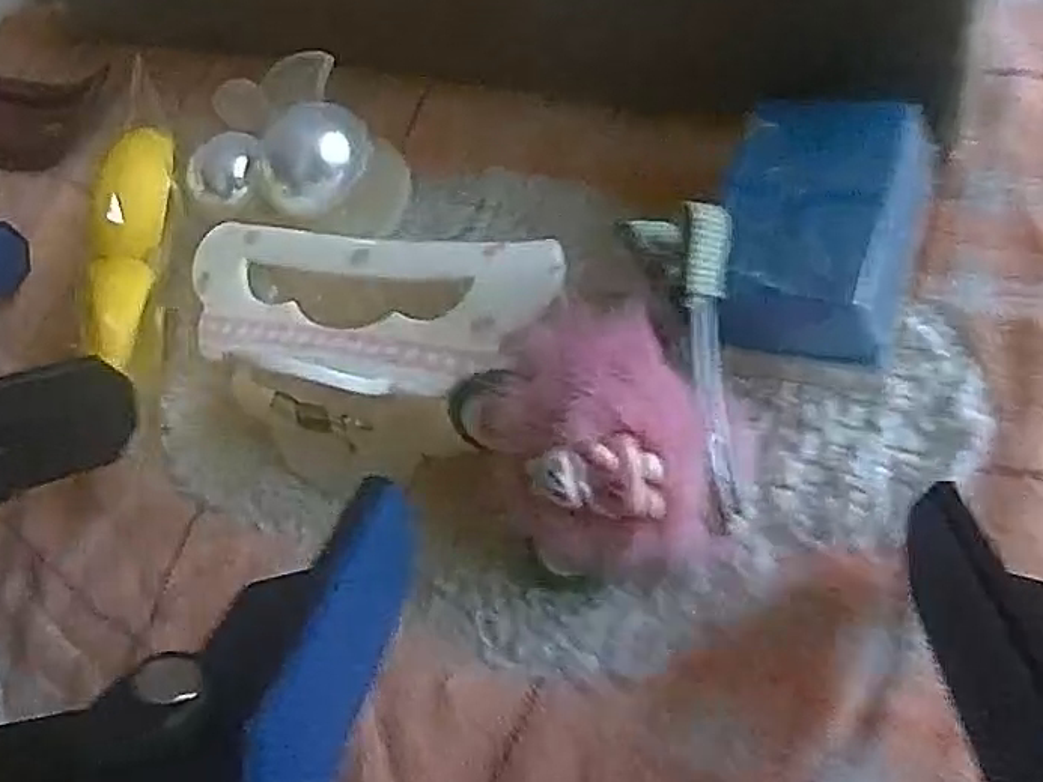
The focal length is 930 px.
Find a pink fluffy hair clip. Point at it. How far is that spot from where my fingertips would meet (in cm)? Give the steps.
Where the fingertips would meet: at (667, 519), depth ≈ 12.9 cm
Pink fluffy hair clip: at (595, 435), depth ≈ 11.5 cm
Ahead = object depth − fingertip depth = 11.5 − 12.9 = -1.4 cm
Right of the fingertips ≈ -0.9 cm
Down from the fingertips ≈ -1.5 cm
Total distance = √(ahead² + right² + down²) = √((-1.4)² + (-0.9)² + (-1.5)²) = 2.2 cm
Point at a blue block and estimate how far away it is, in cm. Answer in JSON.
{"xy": [830, 184], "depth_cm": 13.9}
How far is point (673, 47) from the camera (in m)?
0.163
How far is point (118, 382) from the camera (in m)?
0.127
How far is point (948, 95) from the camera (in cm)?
14.5
